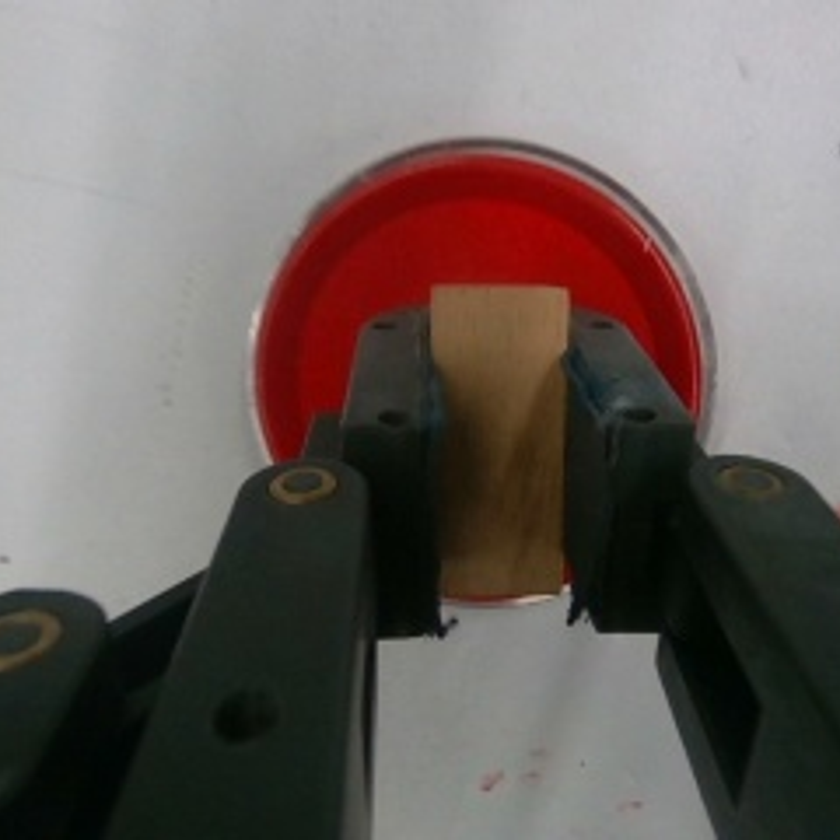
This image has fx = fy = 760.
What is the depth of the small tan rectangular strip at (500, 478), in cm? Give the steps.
True size: about 4.0 cm
Endpoints: (500, 288), (500, 596)
Size in the image = 596 - 288 = 308 px
Distance = focal length * true size / size in the image = 760 * 4.0 / 308 = 9.9 cm
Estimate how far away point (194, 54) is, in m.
0.138
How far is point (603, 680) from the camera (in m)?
0.151
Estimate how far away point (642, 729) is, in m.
0.152
